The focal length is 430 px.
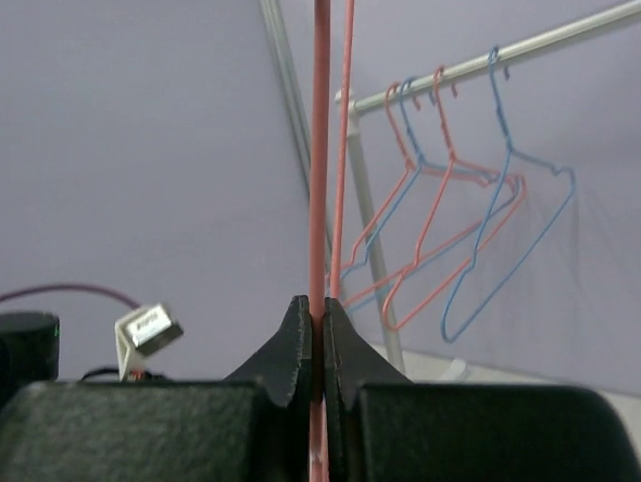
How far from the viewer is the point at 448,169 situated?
0.72 meters

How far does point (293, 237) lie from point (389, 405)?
0.96 m

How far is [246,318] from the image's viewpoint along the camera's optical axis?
2.946ft

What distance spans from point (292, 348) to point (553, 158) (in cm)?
64.5

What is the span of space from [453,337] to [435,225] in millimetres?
225

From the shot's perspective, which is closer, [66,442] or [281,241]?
[66,442]

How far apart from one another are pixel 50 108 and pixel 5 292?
0.29 metres

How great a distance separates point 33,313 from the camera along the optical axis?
1.124 ft

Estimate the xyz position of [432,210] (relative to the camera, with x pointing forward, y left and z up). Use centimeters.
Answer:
(76.9, -20.3, 5.5)

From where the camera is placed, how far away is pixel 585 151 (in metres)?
0.59

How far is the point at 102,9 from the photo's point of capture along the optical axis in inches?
28.48

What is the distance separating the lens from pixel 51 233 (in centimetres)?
67.2

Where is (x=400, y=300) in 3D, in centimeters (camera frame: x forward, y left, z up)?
(92.6, -17.4, -13.1)

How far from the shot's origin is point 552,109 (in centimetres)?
60.1

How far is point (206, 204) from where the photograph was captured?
84.6 cm

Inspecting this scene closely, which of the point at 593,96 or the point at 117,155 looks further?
the point at 117,155

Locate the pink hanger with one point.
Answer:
(321,151)

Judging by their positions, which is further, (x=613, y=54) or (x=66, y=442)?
(x=613, y=54)
